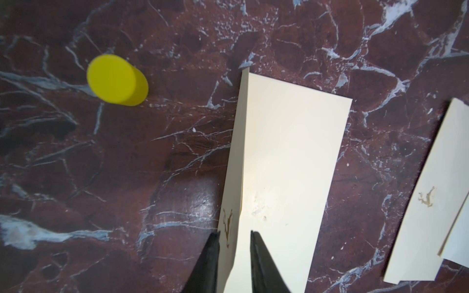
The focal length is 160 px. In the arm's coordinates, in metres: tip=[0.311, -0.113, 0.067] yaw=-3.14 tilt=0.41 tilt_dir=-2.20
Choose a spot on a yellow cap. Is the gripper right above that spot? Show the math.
Yellow cap: pixel (117, 79)
Where the gripper would land: (230, 229)
Gap right in the image ≈ -0.062 m
Gap up in the image ≈ 0.085 m
Image right, in the arm's axes = (cos(yaw), sin(yaw)) = (cos(-3.14), sin(-3.14)) = (-1.000, -0.002)
Image up, in the arm's axes = (-sin(yaw), cos(yaw)) = (0.002, -1.000)
Move = gap right × image right + gap up × image up = -0.062 × (-1.000, -0.002) + 0.085 × (0.002, -1.000) = (0.062, -0.085) m
New position = tip + move = (0.311, -0.113) + (0.062, -0.085) = (0.373, -0.198) m
Distance to move = √(0.062² + (-0.085)²) = 0.105 m
Lined up (within 0.02 m)? 0.105 ≥ 0.02, so no
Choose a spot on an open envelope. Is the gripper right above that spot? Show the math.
Open envelope: pixel (286, 164)
Where the gripper would land: (230, 229)
Gap right in the image ≈ 0.063 m
Gap up in the image ≈ 0.025 m
Image right, in the arm's axes = (cos(yaw), sin(yaw)) = (cos(-3.14), sin(-3.14)) = (-1.000, -0.002)
Image up, in the arm's axes = (-sin(yaw), cos(yaw)) = (0.002, -1.000)
Move = gap right × image right + gap up × image up = 0.063 × (-1.000, -0.002) + 0.025 × (0.002, -1.000) = (-0.063, -0.025) m
New position = tip + move = (0.311, -0.113) + (-0.063, -0.025) = (0.248, -0.138) m
Distance to move = √((-0.063)² + (-0.025)²) = 0.068 m
Lined up (within 0.02 m)? 0.068 ≥ 0.02, so no
